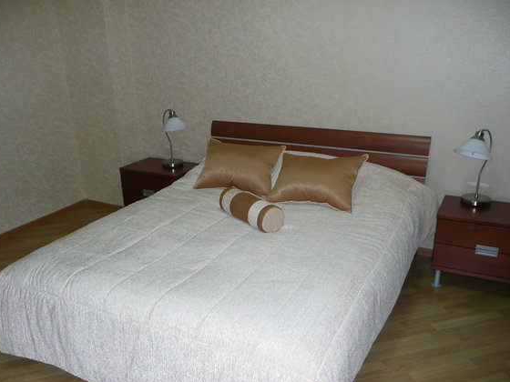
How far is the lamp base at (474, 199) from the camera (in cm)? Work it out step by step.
Endpoints: (460, 198), (491, 202)
Actual span ≈ 20.3 cm
Span in the image = √((491 − 460)² + (202 − 198)²) = 31 px
Focal length ≈ 460 px
Depth = focal length × actual span ÷ span in the image = 460 × 20.3 ÷ 31 = 301.2 cm
